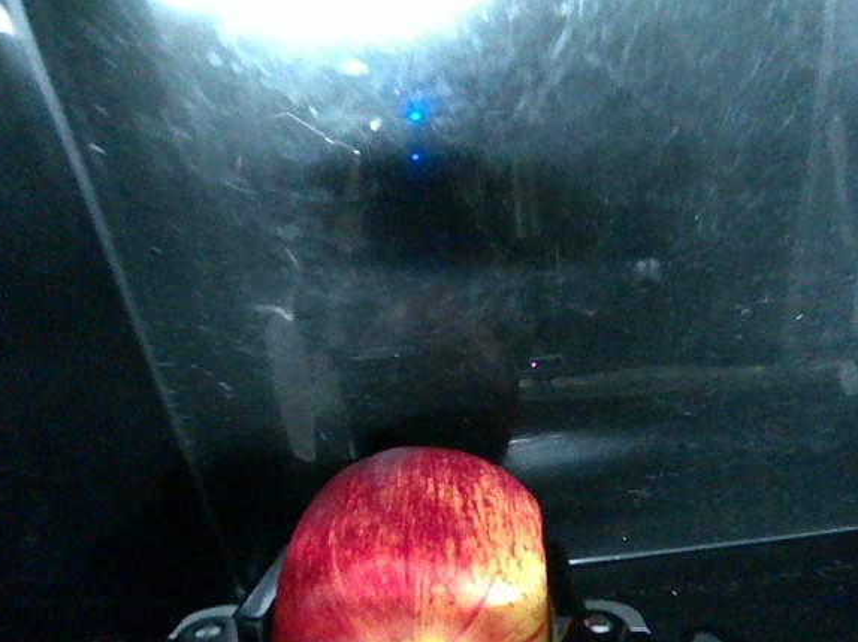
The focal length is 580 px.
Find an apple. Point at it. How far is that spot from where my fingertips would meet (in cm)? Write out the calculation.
Where the fingertips would meet: at (422, 570), depth ~ 16.4 cm
Apple: at (413, 577), depth ~ 12.4 cm
Ahead = object depth - fingertip depth = 12.4 - 16.4 = -4.0 cm
Right of the fingertips ~ 0.1 cm
Down from the fingertips ~ -1.4 cm
Straight-line distance = sqrt(ahead**2 + right**2 + down**2) = sqrt((-4.0)**2 + 0.1**2 + (-1.4)**2) = 4.2 cm
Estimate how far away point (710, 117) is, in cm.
14.8
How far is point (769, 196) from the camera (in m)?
0.156
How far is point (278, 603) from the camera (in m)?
0.127
